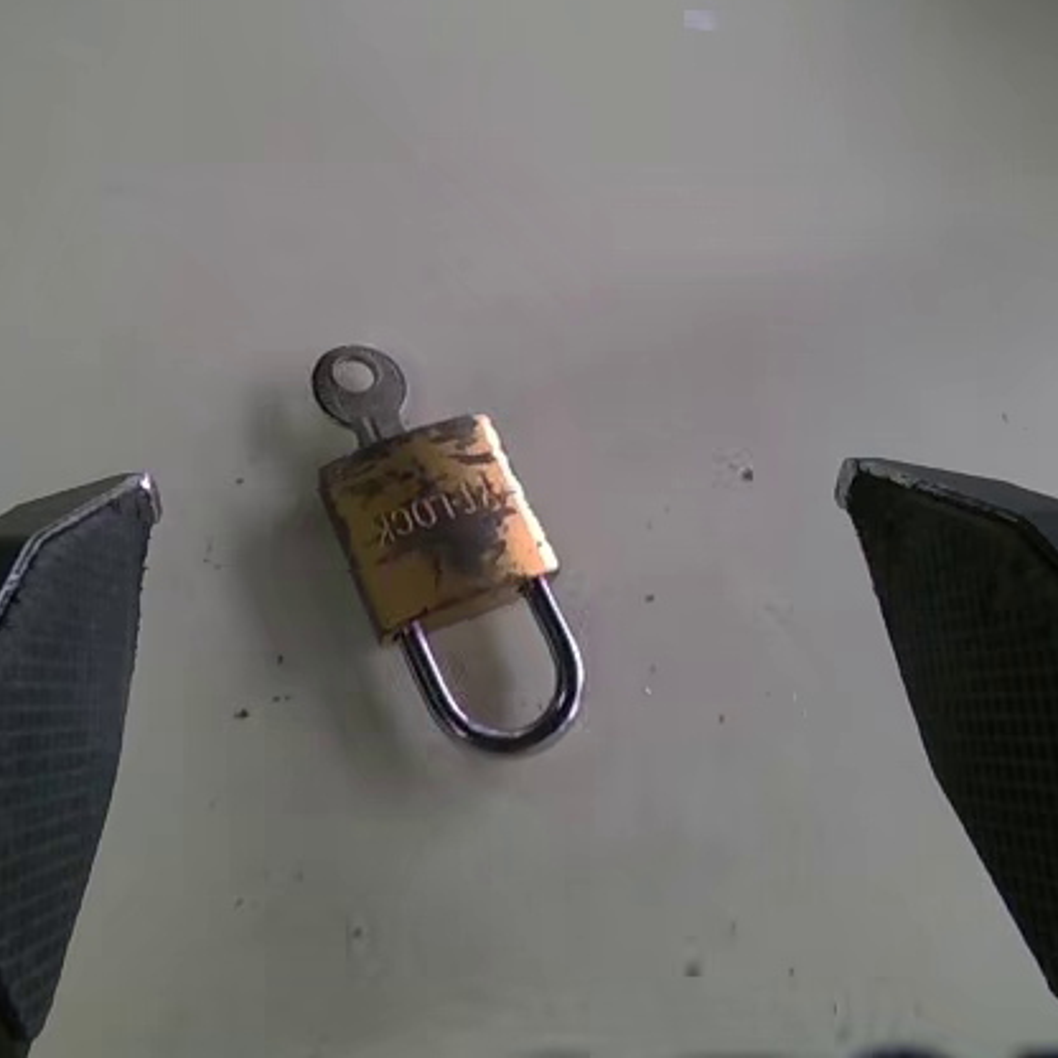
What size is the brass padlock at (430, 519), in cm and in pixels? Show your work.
True size ≈ 5.6 cm
Opposite edges: (350, 347), (538, 748)
Apparent size = √((538 − 350)² + (748 − 347)²) = 443 px
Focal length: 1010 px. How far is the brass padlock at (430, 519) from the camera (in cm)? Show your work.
Depth = focal length × true size / apparent size = 1010 × 5.6 / 443 = 12.8 cm
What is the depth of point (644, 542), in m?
0.123
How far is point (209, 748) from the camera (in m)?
0.109
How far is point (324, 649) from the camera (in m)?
0.117
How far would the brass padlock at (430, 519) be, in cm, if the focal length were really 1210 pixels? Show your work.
Depth = focal length × true size / apparent size = 1210 × 5.6 / 443 = 15.3 cm
